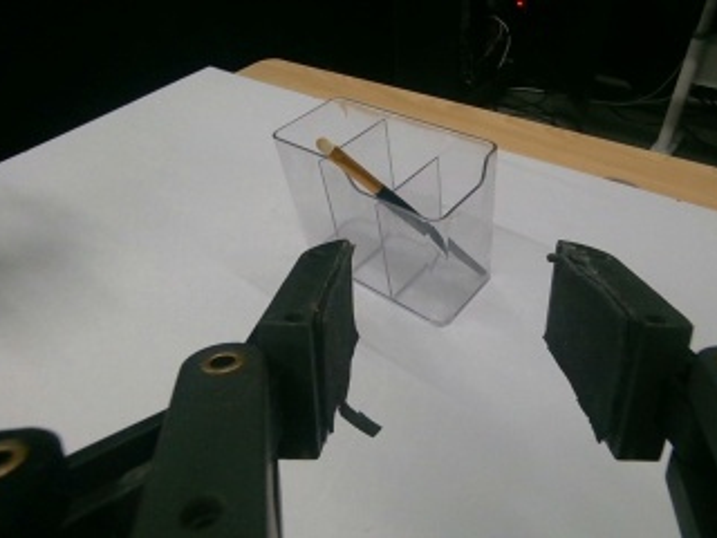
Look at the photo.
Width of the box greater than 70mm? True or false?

True

